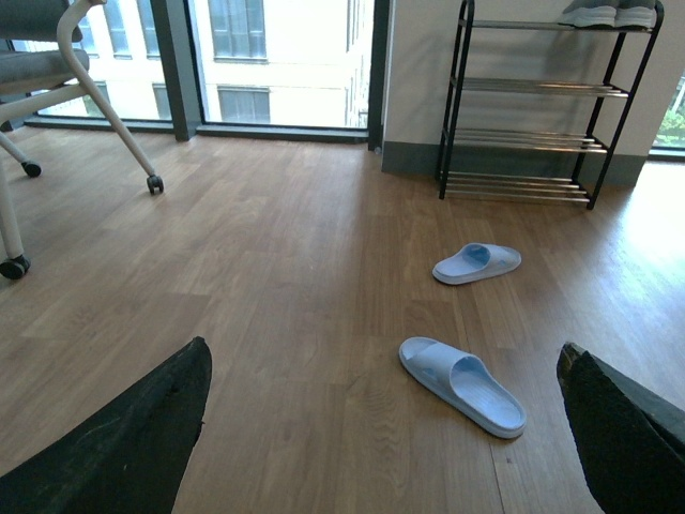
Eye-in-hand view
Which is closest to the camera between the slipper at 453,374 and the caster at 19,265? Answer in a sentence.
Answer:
The slipper at 453,374 and the caster at 19,265 differ in depth, and the closer of them is the slipper.
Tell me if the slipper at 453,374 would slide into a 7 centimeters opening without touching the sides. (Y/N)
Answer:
N
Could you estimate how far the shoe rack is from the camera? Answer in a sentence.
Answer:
The photo places the shoe rack at a depth of 146.8 centimeters.
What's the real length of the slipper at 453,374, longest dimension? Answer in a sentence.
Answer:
The object referred to as the slipper at 453,374 is roughly 23.3 centimeters long.
